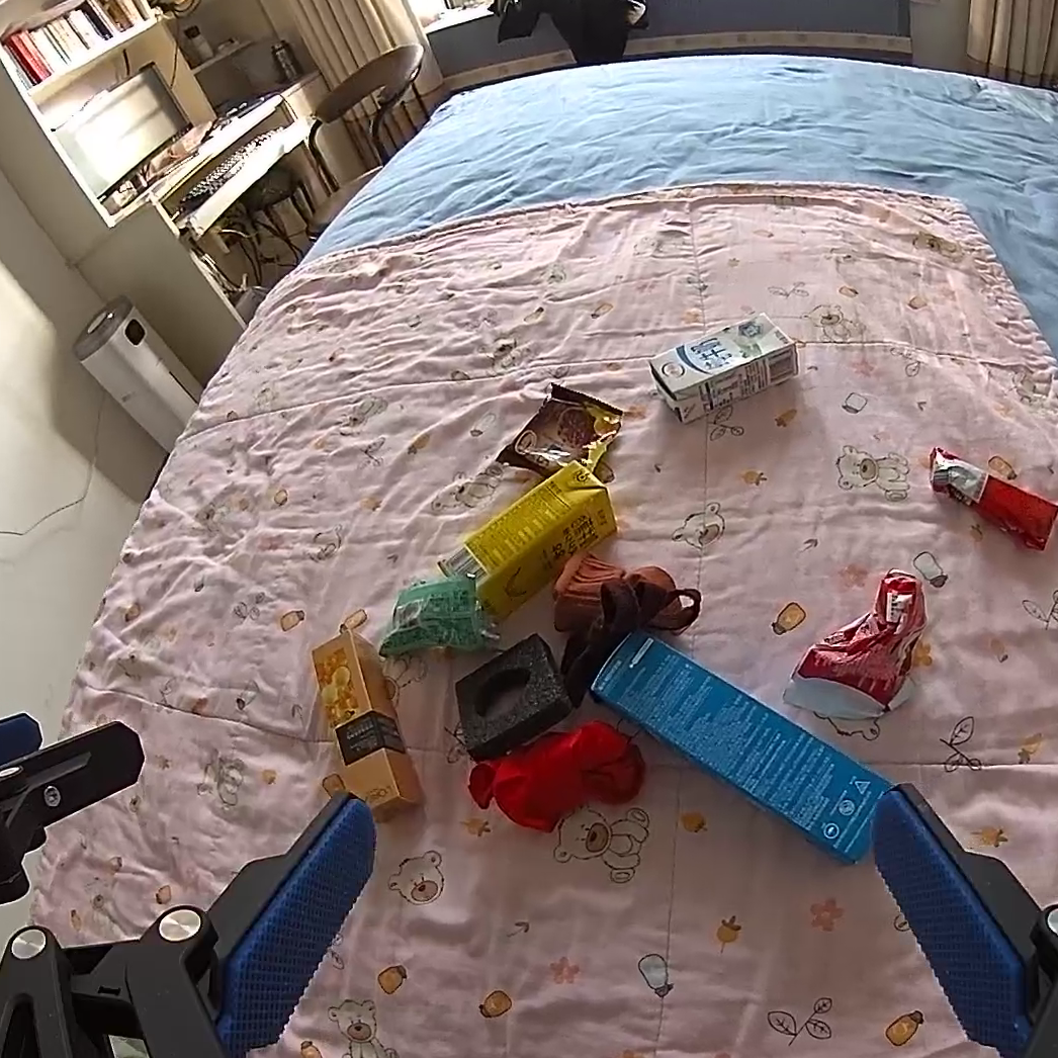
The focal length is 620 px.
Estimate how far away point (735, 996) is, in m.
0.297
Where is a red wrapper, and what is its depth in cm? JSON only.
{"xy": [997, 500], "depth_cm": 37.1}
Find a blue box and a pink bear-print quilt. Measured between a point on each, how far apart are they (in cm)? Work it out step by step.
Blue box: at (722, 728), depth ~ 32.3 cm
Pink bear-print quilt: at (654, 1017), depth ~ 30.1 cm
Offset across the image ~ 17.2 cm
Depth offset = 32.3 - 30.1 = 2.2 cm
Straight-line distance = sqrt(offset across the image**2 + depth offset**2) = sqrt(17.2**2 + 2.2**2) = 17.3 cm
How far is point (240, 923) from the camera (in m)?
0.074
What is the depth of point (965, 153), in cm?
68.7
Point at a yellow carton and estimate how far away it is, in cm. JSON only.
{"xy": [514, 555], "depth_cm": 39.5}
